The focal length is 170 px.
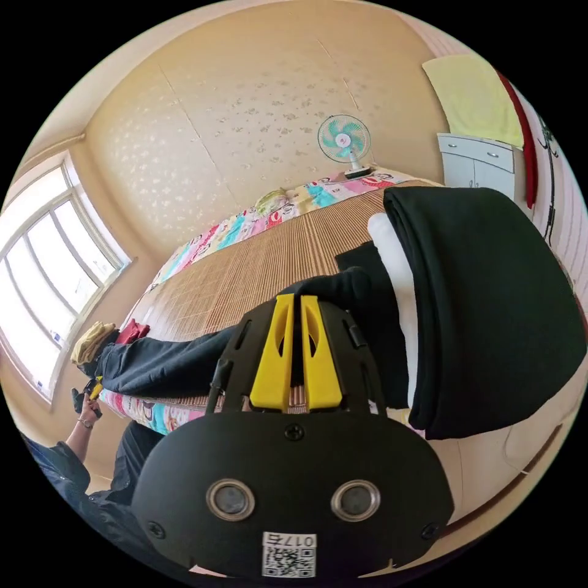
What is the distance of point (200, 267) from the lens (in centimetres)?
88.8

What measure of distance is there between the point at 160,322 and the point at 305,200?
3.543 feet

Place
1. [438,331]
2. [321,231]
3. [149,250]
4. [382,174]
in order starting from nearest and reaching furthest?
[438,331]
[321,231]
[382,174]
[149,250]

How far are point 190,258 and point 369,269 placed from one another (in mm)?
1345

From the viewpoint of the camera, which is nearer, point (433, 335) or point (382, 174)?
point (433, 335)

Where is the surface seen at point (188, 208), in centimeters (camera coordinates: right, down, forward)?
(-112.0, -97.3, 146.3)

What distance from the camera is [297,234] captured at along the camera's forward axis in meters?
0.683

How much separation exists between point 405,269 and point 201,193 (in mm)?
1891

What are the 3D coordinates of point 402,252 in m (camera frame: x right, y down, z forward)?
(0.168, -0.074, 0.228)

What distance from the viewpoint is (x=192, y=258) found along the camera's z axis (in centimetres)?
115.9

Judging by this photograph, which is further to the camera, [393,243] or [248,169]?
[248,169]

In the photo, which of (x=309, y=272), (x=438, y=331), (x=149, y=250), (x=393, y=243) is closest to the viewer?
(x=438, y=331)

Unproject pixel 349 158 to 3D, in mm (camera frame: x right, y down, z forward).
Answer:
(432, -1106, 1023)

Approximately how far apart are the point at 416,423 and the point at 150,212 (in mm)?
2470

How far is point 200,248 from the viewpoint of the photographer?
124.8 centimetres

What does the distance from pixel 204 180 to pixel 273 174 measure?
0.676 meters

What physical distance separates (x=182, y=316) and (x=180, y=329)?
0.255ft

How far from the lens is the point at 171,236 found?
1.658 m

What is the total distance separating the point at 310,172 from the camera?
51.45 inches

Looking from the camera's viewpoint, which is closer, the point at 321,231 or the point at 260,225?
the point at 321,231

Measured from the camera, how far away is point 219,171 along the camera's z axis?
1.245 m

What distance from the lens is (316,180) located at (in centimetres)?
135.1
